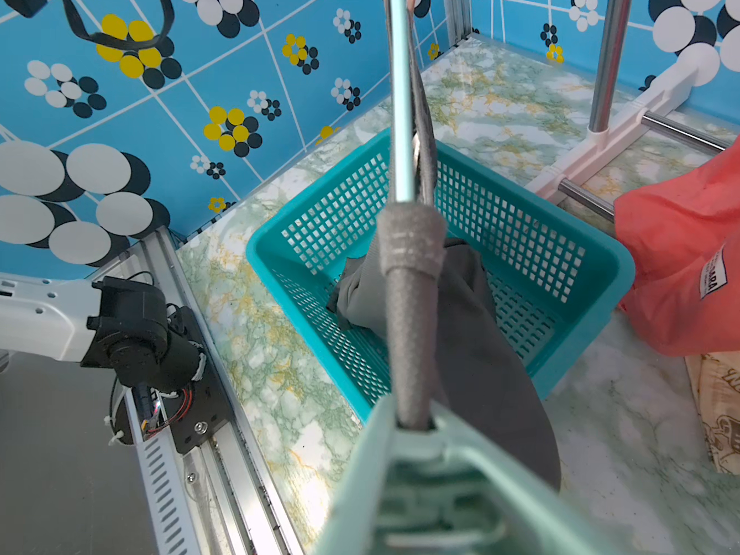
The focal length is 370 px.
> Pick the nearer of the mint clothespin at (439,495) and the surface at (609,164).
the mint clothespin at (439,495)
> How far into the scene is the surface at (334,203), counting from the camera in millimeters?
around 491 millimeters
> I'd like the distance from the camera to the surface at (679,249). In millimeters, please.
around 351 millimeters
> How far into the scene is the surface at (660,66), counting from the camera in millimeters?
around 519 millimeters
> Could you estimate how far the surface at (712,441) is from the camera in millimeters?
around 299 millimeters
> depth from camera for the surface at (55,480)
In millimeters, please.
around 479 millimeters
